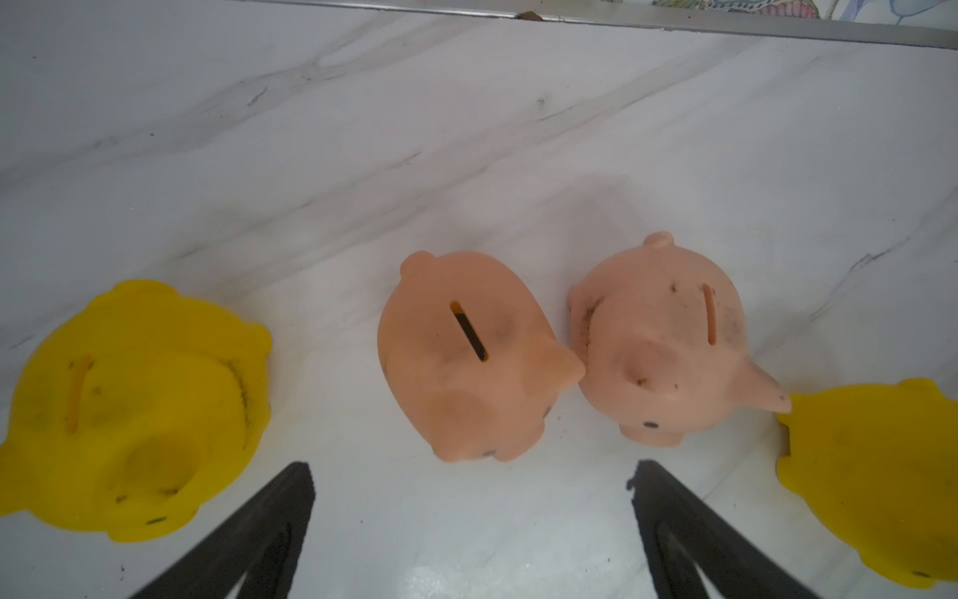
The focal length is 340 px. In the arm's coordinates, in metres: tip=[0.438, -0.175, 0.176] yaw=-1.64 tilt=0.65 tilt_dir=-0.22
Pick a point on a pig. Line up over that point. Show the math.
Pig: at (477, 365)
Spot straight below the gripper: (460, 435)
Error right in the picture ≈ 0.007 m
Error up in the picture ≈ 0.029 m
Picture right, in the arm's axes = (cos(yaw), sin(yaw)) = (cos(-1.64), sin(-1.64)) = (-0.069, -0.998)
Picture up, in the arm's axes = (-sin(yaw), cos(yaw)) = (0.998, -0.069)
Move = error right * picture right + error up * picture up = 0.007 * (-0.069, -0.998) + 0.029 * (0.998, -0.069) = (0.028, -0.009) m
Goal = tip + move = (0.438, -0.175) + (0.028, -0.009) = (0.466, -0.184) m
Length of the move = sqrt(0.028^2 + (-0.009)^2) = 0.029 m
Lined up already (within 0.02 m)? 0.029 >= 0.02, so no
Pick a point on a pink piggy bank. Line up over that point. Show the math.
Pink piggy bank: at (656, 315)
Spot straight below the gripper: (460, 435)
Error right in the picture ≈ 0.106 m
Error up in the picture ≈ 0.051 m
Picture right, in the arm's axes = (cos(yaw), sin(yaw)) = (cos(-1.64), sin(-1.64)) = (-0.069, -0.998)
Picture up, in the arm's axes = (-sin(yaw), cos(yaw)) = (0.998, -0.069)
Move = error right * picture right + error up * picture up = 0.106 * (-0.069, -0.998) + 0.051 * (0.998, -0.069) = (0.044, -0.109) m
Goal = tip + move = (0.438, -0.175) + (0.044, -0.109) = (0.482, -0.284) m
Length of the move = sqrt(0.044^2 + (-0.109)^2) = 0.118 m
Lined up already (within 0.02 m)? 0.118 >= 0.02, so no
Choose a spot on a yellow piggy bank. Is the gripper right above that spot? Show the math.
Yellow piggy bank: at (869, 466)
Spot straight below the gripper: (460, 435)
Error right in the picture ≈ 0.262 m
Error up in the picture ≈ -0.034 m
Picture right, in the arm's axes = (cos(yaw), sin(yaw)) = (cos(-1.64), sin(-1.64)) = (-0.069, -0.998)
Picture up, in the arm's axes = (-sin(yaw), cos(yaw)) = (0.998, -0.069)
Move = error right * picture right + error up * picture up = 0.262 * (-0.069, -0.998) + (-0.034) * (0.998, -0.069) = (-0.052, -0.259) m
Goal = tip + move = (0.438, -0.175) + (-0.052, -0.259) = (0.386, -0.434) m
Length of the move = sqrt((-0.052)^2 + (-0.259)^2) = 0.264 m
Lined up (within 0.02 m)? 0.264 >= 0.02, so no
